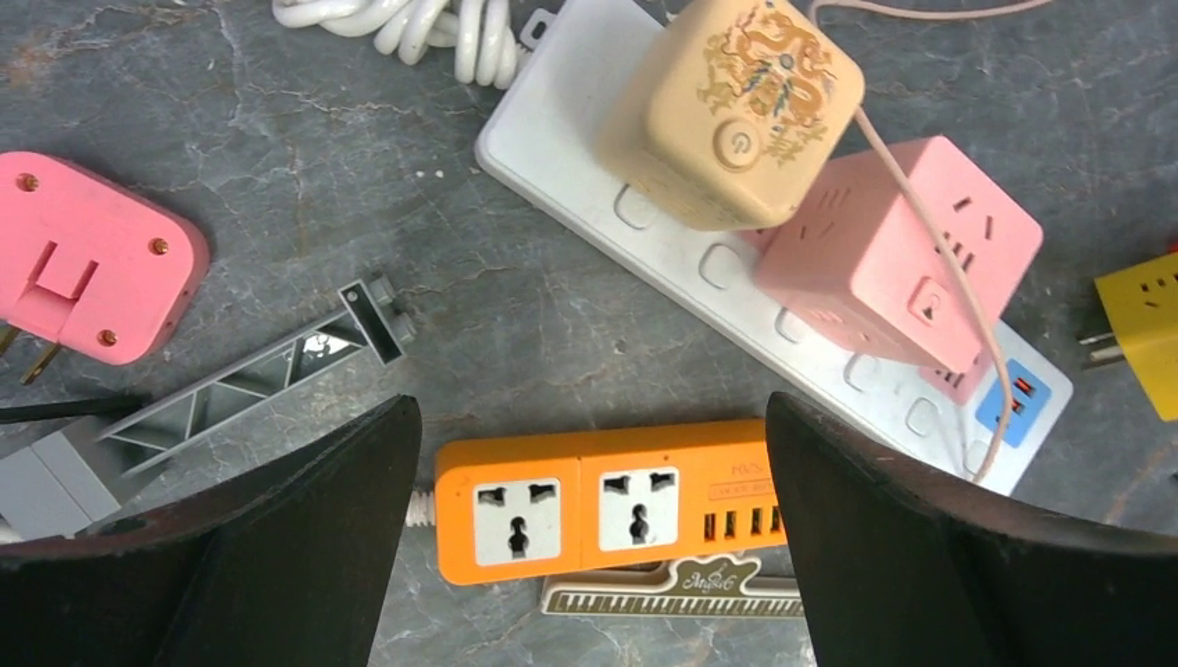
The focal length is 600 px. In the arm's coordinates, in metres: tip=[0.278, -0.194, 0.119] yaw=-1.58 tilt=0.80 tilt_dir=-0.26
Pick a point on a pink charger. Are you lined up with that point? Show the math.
Pink charger: at (104, 257)
Spot straight below the gripper: (530, 350)
Gap right in the image ≈ -0.144 m
Gap up in the image ≈ 0.040 m
Image right, in the arm's axes = (cos(yaw), sin(yaw)) = (cos(-1.58), sin(-1.58)) = (-0.009, -1.000)
Image up, in the arm's axes = (-sin(yaw), cos(yaw)) = (1.000, -0.009)
Move = gap right × image right + gap up × image up = -0.144 × (-0.009, -1.000) + 0.040 × (1.000, -0.009) = (0.041, 0.144) m
Target = tip + move = (0.278, -0.194) + (0.041, 0.144) = (0.319, -0.050) m
Length of the move = √(0.041² + 0.144²) = 0.150 m
Lined up (within 0.02 m)? 0.150 ≥ 0.02, so no
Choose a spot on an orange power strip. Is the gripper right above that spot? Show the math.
Orange power strip: at (561, 503)
Spot straight below the gripper: (530, 350)
Gap right in the image ≈ 0.008 m
Gap up in the image ≈ -0.058 m
Image right, in the arm's axes = (cos(yaw), sin(yaw)) = (cos(-1.58), sin(-1.58)) = (-0.009, -1.000)
Image up, in the arm's axes = (-sin(yaw), cos(yaw)) = (1.000, -0.009)
Move = gap right × image right + gap up × image up = 0.008 × (-0.009, -1.000) + (-0.058) × (1.000, -0.009) = (-0.058, -0.007) m
Target = tip + move = (0.278, -0.194) + (-0.058, -0.007) = (0.220, -0.201) m
Length of the move = √((-0.058)² + (-0.007)²) = 0.058 m
Lined up (within 0.02 m)? 0.058 ≥ 0.02, so no
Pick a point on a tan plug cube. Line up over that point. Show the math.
Tan plug cube: at (742, 96)
Spot straight below the gripper: (530, 350)
Gap right in the image ≈ 0.048 m
Gap up in the image ≈ 0.082 m
Image right, in the arm's axes = (cos(yaw), sin(yaw)) = (cos(-1.58), sin(-1.58)) = (-0.009, -1.000)
Image up, in the arm's axes = (-sin(yaw), cos(yaw)) = (1.000, -0.009)
Move = gap right × image right + gap up × image up = 0.048 × (-0.009, -1.000) + 0.082 × (1.000, -0.009) = (0.082, -0.049) m
Target = tip + move = (0.278, -0.194) + (0.082, -0.049) = (0.360, -0.243) m
Length of the move = √(0.082² + (-0.049)²) = 0.096 m
Lined up already (within 0.02 m)? 0.096 ≥ 0.02, so no
